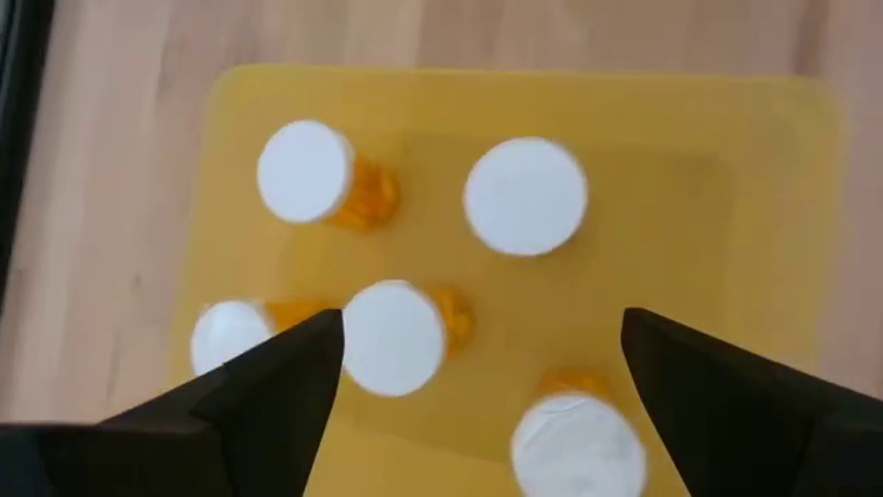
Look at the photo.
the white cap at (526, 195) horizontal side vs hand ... right
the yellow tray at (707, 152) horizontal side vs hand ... right
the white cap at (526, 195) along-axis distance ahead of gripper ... 3 in
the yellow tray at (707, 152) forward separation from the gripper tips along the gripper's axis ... 5 in
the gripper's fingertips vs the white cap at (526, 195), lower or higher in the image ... lower
